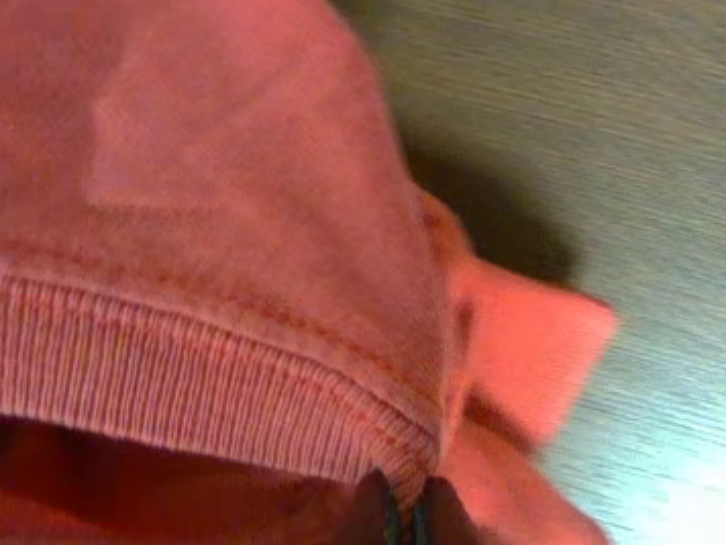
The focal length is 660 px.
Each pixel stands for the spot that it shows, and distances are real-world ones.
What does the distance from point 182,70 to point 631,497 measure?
136mm

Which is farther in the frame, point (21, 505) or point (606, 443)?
point (606, 443)

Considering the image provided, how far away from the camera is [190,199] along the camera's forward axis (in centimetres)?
10.5

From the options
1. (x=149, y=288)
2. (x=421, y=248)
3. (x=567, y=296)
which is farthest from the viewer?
(x=567, y=296)

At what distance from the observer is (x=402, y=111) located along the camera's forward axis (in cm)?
14.5

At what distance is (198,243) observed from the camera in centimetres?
10.1

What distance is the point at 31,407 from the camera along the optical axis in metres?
0.093

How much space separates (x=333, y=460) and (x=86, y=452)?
60 mm

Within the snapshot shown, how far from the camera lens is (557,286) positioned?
0.473 ft

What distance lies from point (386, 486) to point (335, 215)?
0.144 ft

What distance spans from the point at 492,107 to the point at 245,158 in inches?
2.34

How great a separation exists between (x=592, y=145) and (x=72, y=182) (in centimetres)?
10.1

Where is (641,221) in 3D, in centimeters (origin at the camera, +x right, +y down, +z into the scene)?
(6.1, -1.1, 14.1)

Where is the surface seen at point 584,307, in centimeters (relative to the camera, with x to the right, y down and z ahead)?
(4.8, 0.8, 14.2)

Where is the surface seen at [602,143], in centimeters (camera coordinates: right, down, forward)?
(5.1, -2.8, 13.9)

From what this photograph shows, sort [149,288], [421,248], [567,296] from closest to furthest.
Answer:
[149,288]
[421,248]
[567,296]

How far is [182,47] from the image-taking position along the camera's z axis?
11.5 centimetres

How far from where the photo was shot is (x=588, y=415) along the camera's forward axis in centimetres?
15.3

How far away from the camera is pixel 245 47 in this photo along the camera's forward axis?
0.117m

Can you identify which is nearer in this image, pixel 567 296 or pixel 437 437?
pixel 437 437

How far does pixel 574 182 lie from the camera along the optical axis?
142 mm

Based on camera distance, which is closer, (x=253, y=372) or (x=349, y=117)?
(x=253, y=372)
